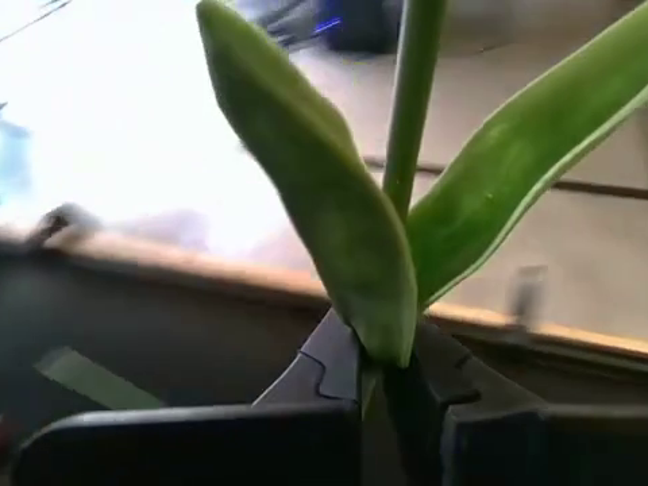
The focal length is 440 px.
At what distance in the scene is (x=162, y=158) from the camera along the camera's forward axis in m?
2.28

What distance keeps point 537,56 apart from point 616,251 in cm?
151.7

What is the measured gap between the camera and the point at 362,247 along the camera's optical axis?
84 millimetres

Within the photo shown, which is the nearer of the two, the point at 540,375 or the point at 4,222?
the point at 540,375

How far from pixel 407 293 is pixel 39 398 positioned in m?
0.51

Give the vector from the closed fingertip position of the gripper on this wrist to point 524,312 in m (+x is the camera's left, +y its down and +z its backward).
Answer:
(-0.177, 0.048, -0.303)

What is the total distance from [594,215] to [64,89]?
3128 millimetres

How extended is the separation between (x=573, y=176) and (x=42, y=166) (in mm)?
2583

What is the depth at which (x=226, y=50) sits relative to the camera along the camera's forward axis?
7.2 cm

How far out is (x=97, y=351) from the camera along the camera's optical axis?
492 millimetres

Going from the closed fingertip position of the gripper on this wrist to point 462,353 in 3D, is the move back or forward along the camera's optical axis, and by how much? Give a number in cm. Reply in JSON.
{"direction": "back", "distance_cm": 3.4}

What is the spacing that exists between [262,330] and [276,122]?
1.406 feet

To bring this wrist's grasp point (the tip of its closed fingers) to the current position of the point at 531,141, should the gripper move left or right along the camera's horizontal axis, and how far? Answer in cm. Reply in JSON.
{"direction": "right", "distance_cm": 3.1}

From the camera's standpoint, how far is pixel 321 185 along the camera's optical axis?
80 millimetres

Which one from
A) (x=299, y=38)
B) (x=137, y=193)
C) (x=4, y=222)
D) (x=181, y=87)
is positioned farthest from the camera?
(x=299, y=38)

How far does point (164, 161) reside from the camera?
226.1 centimetres

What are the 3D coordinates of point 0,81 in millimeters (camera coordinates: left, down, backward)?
(2185, -1091, -3026)

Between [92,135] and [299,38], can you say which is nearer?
[92,135]

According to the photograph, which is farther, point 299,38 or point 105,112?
point 299,38

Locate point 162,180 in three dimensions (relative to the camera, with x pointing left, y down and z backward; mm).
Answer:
(779, -304, -2153)

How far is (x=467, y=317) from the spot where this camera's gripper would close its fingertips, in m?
0.37

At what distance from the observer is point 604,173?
5.896 ft

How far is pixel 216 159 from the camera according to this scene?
2.22 metres

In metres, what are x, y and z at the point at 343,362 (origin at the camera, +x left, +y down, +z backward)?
(-0.003, 0.019, -0.071)

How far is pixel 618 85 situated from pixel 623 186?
6.640 feet

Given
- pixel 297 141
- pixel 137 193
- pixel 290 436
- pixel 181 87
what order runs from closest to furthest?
pixel 290 436
pixel 297 141
pixel 137 193
pixel 181 87

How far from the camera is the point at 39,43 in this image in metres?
3.20
